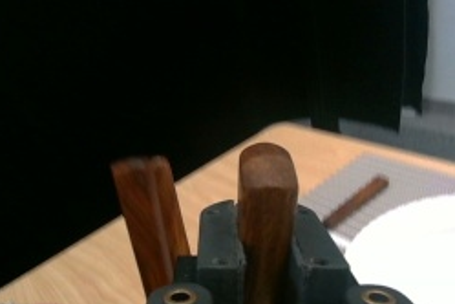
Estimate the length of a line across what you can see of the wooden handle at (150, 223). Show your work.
Actual span ~ 2.5 cm
Edge pixels: (128, 229), (181, 216)
Apparent span = sqrt((181 - 128)**2 + (229 - 216)**2) = 55 px
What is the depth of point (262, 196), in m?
0.079
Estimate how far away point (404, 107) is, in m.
1.855
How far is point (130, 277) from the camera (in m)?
0.444
